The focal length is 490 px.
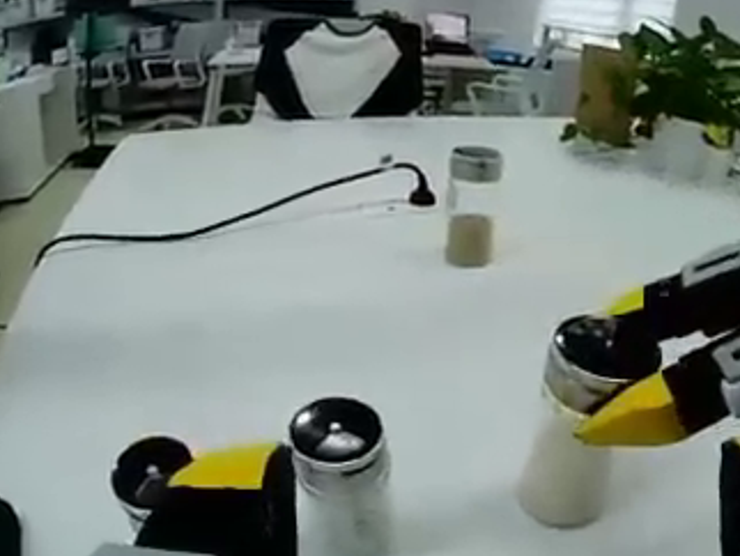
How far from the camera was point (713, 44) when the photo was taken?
0.741 metres

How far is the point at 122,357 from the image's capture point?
1.236 ft

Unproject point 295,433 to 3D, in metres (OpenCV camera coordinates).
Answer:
(-0.036, 0.067, 0.205)

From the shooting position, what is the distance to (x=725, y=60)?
73.9 cm

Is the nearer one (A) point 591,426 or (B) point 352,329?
(A) point 591,426

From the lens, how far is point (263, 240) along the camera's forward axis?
568 mm

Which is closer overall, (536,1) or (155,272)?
(155,272)

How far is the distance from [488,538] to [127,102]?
4889 mm

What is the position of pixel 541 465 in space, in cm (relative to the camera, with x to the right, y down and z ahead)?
(8.4, 10.1, 23.1)

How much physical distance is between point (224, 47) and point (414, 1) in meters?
2.101

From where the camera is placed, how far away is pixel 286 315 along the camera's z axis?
1.432 feet

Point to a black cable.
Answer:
[219, 224]

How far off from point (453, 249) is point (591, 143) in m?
0.742

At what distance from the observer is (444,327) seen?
42.0 centimetres

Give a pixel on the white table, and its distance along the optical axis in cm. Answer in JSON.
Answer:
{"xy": [334, 309], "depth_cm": 44.7}

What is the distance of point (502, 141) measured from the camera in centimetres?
103.0

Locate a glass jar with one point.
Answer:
(472, 207)

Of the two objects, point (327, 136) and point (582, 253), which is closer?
point (582, 253)

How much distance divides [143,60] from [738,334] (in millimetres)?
4808

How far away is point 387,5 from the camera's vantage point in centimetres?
448.3
